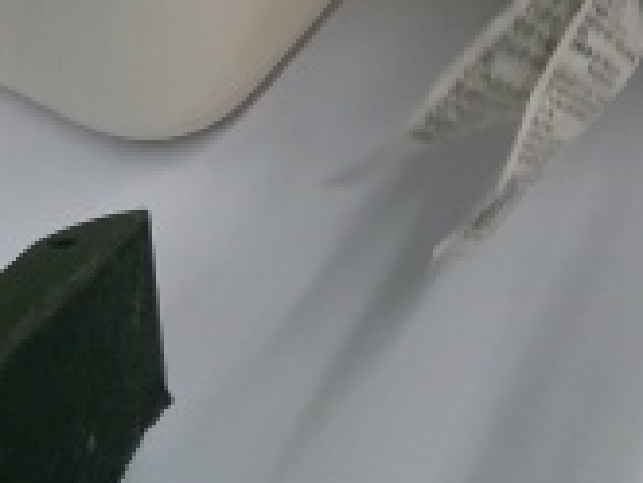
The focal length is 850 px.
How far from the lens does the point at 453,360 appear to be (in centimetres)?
20.7

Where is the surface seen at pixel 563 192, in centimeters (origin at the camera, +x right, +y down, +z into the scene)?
(6.6, -1.3, 22.5)

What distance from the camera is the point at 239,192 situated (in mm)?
232

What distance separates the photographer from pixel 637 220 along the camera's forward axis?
219 millimetres

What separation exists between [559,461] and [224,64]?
0.124m

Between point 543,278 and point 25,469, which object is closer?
point 25,469

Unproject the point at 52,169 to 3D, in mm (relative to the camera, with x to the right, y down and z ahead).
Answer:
(-72, -20, 240)

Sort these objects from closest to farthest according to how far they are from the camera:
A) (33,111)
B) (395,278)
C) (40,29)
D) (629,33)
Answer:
(629,33) < (40,29) < (395,278) < (33,111)

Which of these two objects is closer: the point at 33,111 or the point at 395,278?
the point at 395,278

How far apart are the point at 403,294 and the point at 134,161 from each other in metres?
0.083

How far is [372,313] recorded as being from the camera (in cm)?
21.4

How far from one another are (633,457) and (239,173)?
0.125m

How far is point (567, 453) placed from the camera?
0.194m

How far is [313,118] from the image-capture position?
24.1 cm

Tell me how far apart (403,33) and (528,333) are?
0.101 meters

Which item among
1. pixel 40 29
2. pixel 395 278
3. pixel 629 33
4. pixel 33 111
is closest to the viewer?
pixel 629 33

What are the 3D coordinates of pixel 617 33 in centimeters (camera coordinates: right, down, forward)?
(5.8, -4.1, 15.8)

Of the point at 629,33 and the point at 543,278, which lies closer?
the point at 629,33

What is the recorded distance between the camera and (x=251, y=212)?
0.752 feet

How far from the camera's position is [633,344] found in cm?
20.4

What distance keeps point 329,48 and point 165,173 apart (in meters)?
0.061

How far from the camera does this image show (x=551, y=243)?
219mm

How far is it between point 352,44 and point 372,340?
9.3cm
